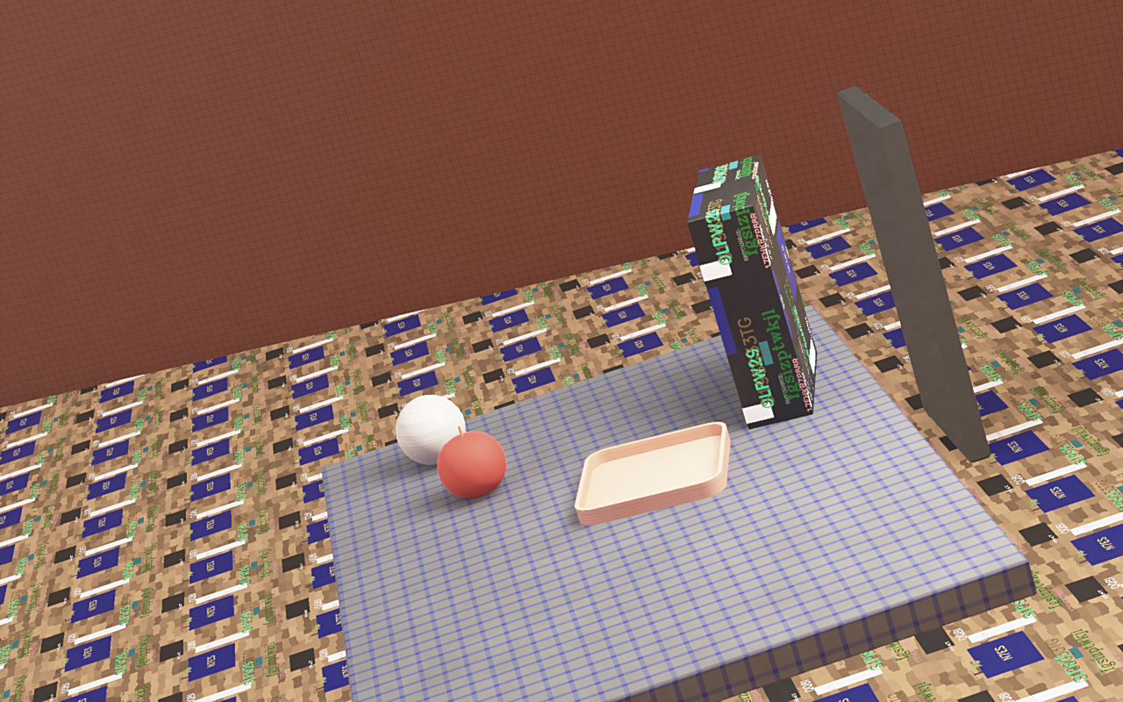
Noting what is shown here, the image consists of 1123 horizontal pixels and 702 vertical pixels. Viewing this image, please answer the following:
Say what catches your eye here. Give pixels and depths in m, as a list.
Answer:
- box (754, 292): 2.334 m

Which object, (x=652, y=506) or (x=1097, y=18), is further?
(x=1097, y=18)

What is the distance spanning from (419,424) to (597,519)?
293mm

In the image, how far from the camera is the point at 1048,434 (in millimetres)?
3846

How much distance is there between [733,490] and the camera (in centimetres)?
225.6

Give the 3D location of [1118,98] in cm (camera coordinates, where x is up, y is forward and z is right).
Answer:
(47.5, 499.8, 104.9)

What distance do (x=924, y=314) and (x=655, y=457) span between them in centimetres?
149.7

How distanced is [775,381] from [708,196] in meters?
0.176

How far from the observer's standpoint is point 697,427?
238.2cm

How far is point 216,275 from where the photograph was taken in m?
5.476

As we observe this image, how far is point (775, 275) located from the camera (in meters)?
2.341

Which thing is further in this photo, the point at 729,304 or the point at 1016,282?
the point at 1016,282

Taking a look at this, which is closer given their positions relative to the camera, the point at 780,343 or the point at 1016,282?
the point at 780,343

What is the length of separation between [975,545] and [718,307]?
41.9cm

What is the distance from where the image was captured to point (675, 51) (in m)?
5.123

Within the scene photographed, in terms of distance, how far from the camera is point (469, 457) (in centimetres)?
239.3

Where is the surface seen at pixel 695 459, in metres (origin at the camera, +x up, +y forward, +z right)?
(-0.096, 2.343, 0.118)

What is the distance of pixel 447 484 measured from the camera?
2407mm
